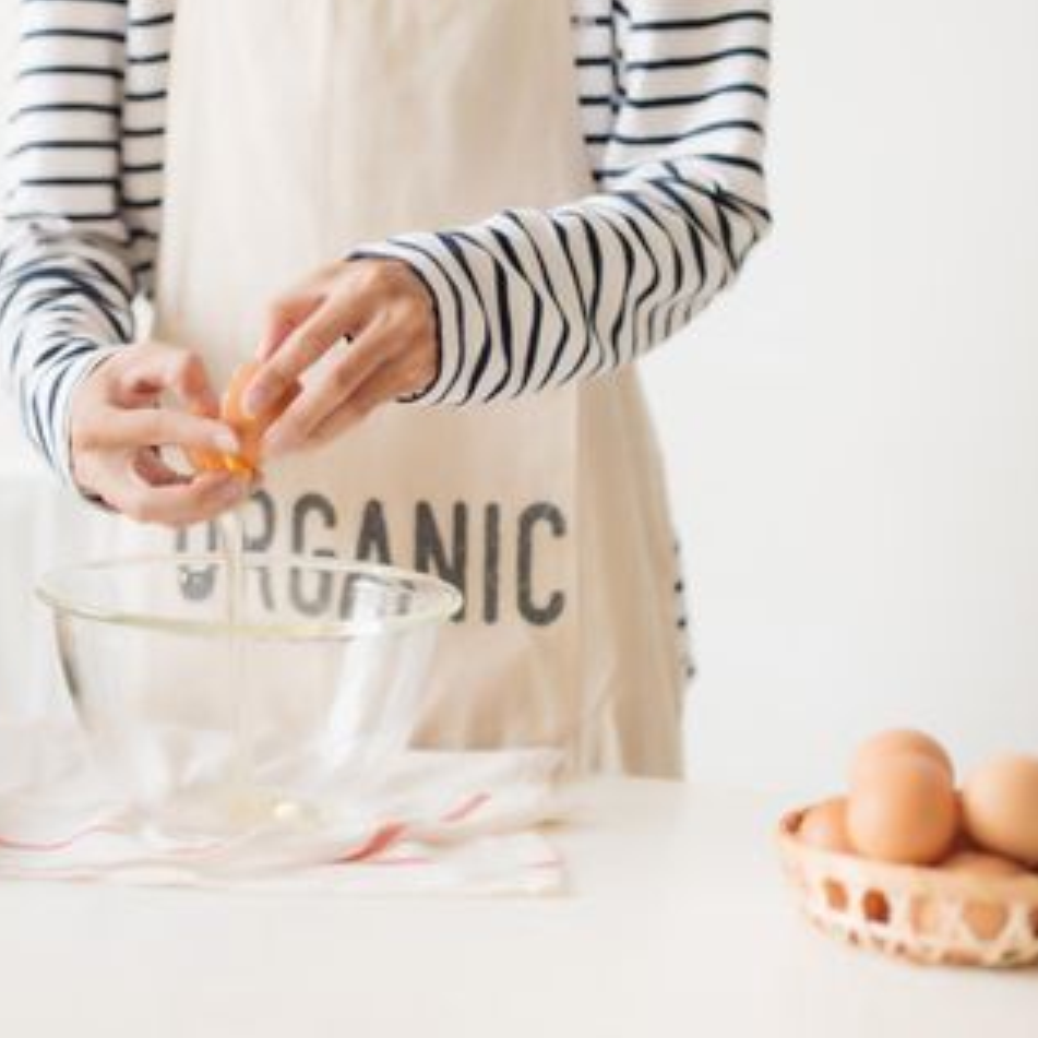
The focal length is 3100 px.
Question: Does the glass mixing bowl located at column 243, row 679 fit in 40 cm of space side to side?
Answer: yep

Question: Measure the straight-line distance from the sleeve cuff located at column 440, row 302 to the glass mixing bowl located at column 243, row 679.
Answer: Approximately 23.1 cm.

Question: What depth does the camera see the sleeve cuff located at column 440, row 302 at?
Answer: Its depth is about 160.2 cm.

